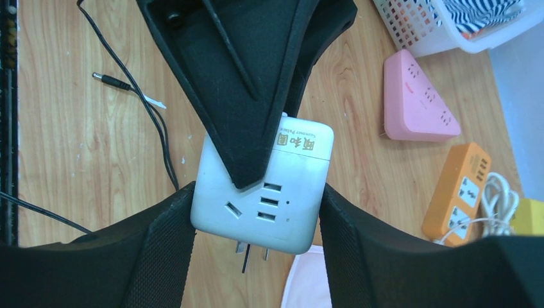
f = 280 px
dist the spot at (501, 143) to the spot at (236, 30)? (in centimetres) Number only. 57.2
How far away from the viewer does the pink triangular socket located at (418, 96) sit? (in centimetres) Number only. 37.3
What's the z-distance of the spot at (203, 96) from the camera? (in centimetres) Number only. 10.7
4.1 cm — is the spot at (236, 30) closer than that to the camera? nope
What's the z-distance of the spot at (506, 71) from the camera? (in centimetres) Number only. 50.5
